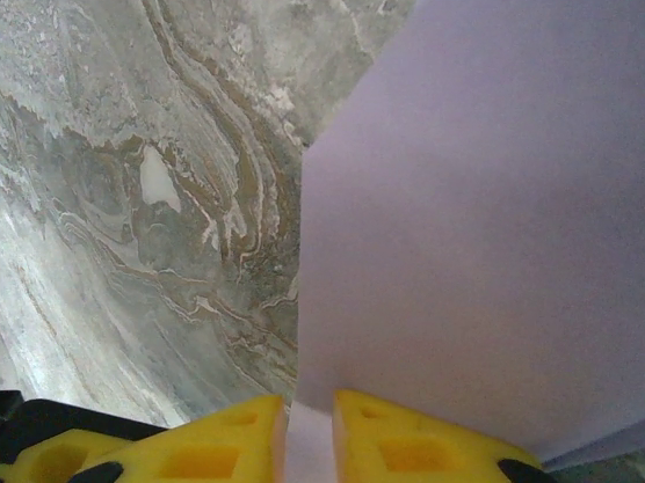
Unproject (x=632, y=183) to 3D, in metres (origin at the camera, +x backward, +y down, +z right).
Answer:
(-0.049, -0.006, 0.033)

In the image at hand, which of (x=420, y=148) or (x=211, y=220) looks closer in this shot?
(x=420, y=148)

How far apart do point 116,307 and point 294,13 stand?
0.457 ft

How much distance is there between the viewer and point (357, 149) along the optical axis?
0.072 metres

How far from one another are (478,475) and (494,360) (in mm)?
15

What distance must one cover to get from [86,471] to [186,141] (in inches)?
2.93

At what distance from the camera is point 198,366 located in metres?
0.138

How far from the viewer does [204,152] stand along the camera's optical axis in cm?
10.5

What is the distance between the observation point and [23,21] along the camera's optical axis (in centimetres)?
16.4

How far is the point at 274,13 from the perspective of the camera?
80 mm

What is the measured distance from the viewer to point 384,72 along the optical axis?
67mm

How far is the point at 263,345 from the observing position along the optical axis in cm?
11.0

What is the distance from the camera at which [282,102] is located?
8.4 centimetres

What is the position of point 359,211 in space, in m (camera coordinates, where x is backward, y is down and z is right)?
(-0.075, -0.005, 0.006)

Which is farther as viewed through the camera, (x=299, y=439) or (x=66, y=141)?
(x=66, y=141)

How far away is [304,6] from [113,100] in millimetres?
81

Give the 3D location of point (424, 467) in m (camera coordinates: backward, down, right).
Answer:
(-0.072, 0.036, 0.016)

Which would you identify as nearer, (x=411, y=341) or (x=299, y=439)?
(x=411, y=341)

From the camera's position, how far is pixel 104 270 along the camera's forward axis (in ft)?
0.566

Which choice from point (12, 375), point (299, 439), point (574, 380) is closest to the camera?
point (574, 380)

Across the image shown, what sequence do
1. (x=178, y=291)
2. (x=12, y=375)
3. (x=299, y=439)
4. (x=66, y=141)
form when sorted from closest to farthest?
(x=299, y=439), (x=178, y=291), (x=66, y=141), (x=12, y=375)

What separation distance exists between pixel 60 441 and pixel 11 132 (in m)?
0.178

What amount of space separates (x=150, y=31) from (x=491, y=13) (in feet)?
0.280
